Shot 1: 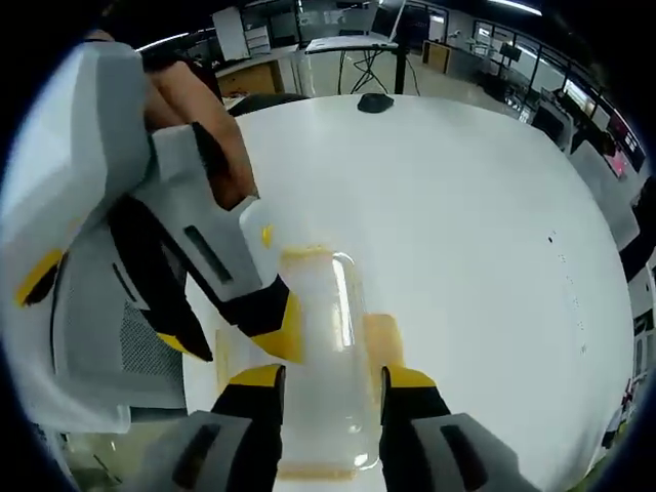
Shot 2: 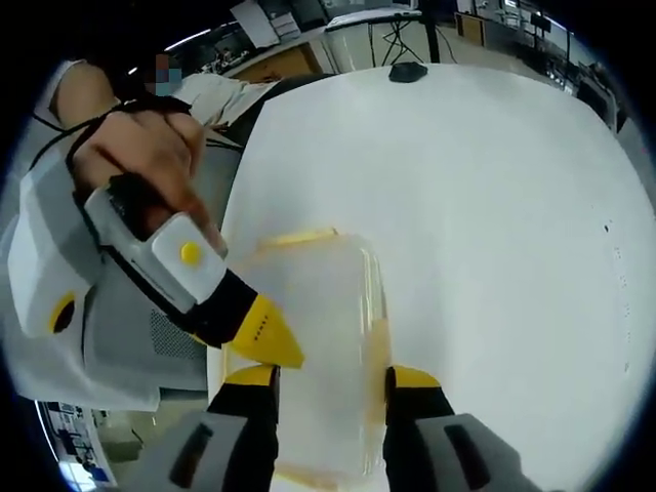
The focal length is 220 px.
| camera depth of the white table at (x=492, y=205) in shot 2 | 7.0 inches |
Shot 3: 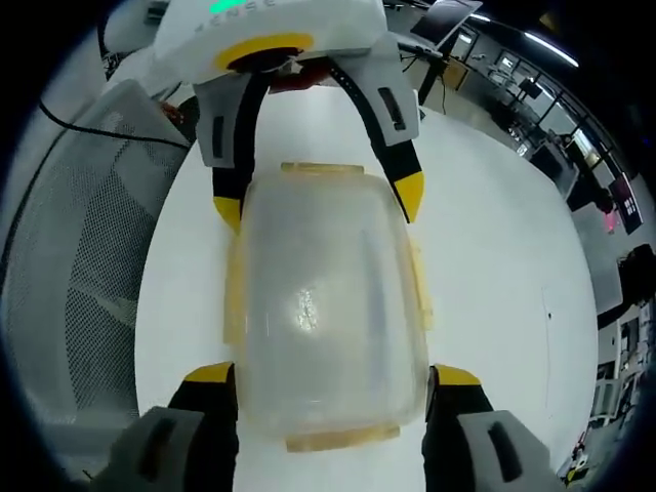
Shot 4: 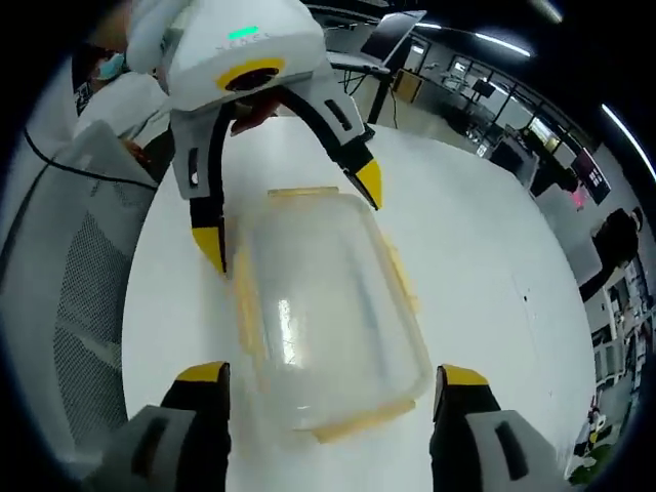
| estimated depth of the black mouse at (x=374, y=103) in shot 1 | 14.9 inches |
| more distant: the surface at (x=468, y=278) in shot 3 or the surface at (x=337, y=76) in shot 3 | the surface at (x=468, y=278) in shot 3 |
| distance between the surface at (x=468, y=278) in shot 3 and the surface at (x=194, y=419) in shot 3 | 10.8 inches |
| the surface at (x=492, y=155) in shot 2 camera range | 7.7 inches |
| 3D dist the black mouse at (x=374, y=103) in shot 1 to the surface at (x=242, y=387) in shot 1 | 20.7 inches |
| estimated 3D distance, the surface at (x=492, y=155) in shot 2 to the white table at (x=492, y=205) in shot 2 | 3.4 inches |
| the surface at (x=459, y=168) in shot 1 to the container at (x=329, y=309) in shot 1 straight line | 12.5 inches |
